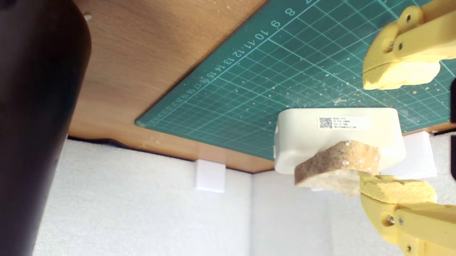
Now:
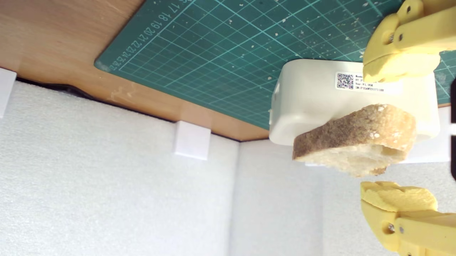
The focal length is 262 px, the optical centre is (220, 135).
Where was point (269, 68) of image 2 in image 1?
[268, 116]
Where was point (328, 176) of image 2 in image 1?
[332, 199]
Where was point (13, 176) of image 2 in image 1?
[66, 217]
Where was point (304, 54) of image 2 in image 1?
[292, 105]
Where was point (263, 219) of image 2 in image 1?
[280, 243]
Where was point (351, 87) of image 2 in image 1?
[330, 127]
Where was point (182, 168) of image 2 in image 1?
[203, 201]
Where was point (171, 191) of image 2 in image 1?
[195, 223]
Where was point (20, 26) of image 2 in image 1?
[81, 101]
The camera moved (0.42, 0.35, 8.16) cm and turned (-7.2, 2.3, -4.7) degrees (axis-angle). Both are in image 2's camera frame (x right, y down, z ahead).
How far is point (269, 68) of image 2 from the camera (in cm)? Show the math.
In image 1: (268, 116)
Lens distortion: small
Without the rotation = (268, 116) rotated by (7.2, -2.3, 4.7) degrees = (261, 86)
Parallax in y = 86 - 68 = 18 px
Pixels from centre = 86 - 135 = -49 px
Depth = (focal length · move down - pixels from centre · move ahead) / parallax = (262 · 0.35 - (-49) · 8.16) / 18 = (91.7 - (-399.84)) / 18 = 491.54 / 18 = 27.3 cm
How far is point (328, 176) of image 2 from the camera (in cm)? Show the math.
In image 1: (332, 199)
Lens distortion: small
Without the rotation = (332, 199) rotated by (7.2, -2.3, 4.7) degrees = (313, 172)
Parallax in x = 313 - 328 = -15 px
Pixels from centre = 313 - 220 = 93 px
Depth = (focal length · move right - pixels from centre · move ahead) / parallax = (262 · 0.42 - 93 · 8.16) / (-15) = (110.04 - 758.88) / (-15) = -648.84 / (-15) = 43.3 cm
